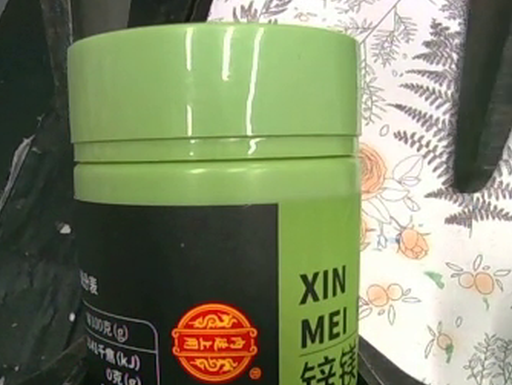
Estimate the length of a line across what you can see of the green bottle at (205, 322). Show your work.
True size ~ 4.4 cm
Edge pixels: (86, 322), (356, 322)
Size in the image = 356 - 86 = 270 px
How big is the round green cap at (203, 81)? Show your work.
True size ~ 4.4 cm
Edge pixels: (70, 85), (358, 77)
Size in the image = sqrt((358 - 70)**2 + (85 - 77)**2) = 288 px
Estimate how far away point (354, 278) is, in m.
0.10
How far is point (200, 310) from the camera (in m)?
0.09
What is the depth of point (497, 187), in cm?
35.6
